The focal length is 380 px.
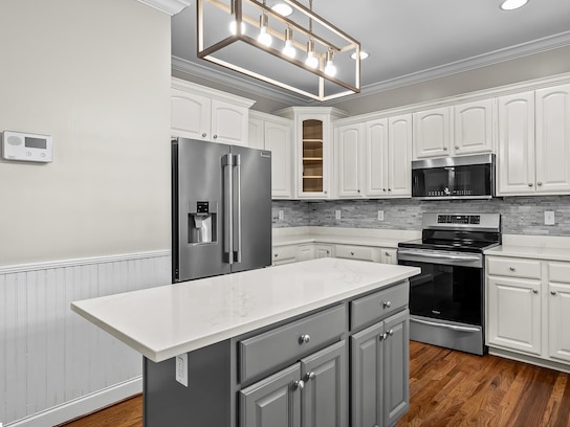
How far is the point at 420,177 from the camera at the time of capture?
370cm

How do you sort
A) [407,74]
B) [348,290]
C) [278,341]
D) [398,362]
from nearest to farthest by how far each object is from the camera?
[278,341] < [348,290] < [398,362] < [407,74]

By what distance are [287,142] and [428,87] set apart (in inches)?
64.6

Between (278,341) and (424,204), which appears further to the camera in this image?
(424,204)

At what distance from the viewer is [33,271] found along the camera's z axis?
217 cm

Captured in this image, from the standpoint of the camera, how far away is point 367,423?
5.91 feet

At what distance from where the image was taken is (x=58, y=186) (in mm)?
2261

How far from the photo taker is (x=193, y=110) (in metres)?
3.26

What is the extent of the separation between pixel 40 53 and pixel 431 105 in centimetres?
315

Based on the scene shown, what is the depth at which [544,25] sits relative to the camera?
2945mm

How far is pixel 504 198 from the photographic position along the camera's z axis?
3.46m

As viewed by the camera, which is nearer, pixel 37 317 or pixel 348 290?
pixel 348 290

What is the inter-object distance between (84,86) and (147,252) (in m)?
1.11

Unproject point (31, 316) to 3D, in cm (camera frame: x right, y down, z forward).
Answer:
(-140, 57, 218)

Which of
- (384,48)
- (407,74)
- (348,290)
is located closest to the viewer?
(348,290)

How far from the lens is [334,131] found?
14.5 ft

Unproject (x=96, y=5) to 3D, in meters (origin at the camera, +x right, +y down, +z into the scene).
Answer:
(-1.15, -1.28, 2.40)

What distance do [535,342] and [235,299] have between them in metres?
2.55

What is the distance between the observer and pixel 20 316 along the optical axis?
214 centimetres

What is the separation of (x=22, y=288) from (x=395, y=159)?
3.28 meters

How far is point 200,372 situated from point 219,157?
1.98m

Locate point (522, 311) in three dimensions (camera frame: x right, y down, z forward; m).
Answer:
(1.84, 0.76, 2.89)
